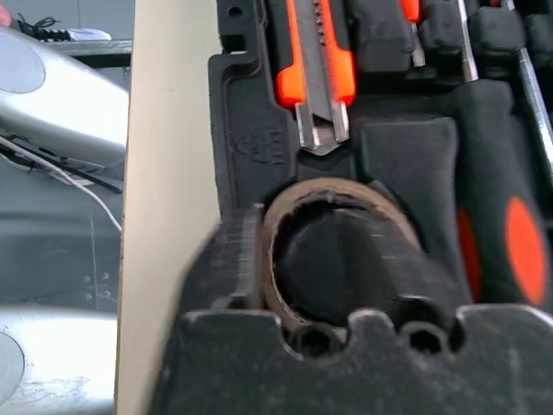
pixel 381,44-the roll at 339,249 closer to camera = The roll at 339,249
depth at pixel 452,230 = 117 mm
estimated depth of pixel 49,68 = 318 mm
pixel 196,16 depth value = 162 mm
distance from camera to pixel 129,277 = 133 mm
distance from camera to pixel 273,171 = 121 mm
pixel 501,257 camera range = 115 mm
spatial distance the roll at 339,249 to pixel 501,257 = 52 mm
